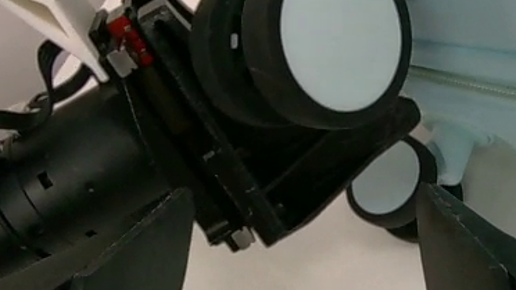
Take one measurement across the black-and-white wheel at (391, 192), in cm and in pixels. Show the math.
Actual size ≈ 5.2 cm
Opposite edges: (364, 219), (430, 154)
Size in the image = √((430 − 364)² + (219 − 154)²) = 93 px
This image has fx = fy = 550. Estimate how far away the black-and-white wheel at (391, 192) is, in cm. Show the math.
Depth = focal length × actual size ÷ size in the image = 550 × 5.2 ÷ 93 = 30.8 cm
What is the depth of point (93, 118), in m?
0.206
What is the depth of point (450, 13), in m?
0.201
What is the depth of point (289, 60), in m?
0.159
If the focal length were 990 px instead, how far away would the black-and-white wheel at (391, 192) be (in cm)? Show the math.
Depth = focal length × actual size ÷ size in the image = 990 × 5.2 ÷ 93 = 55.4 cm
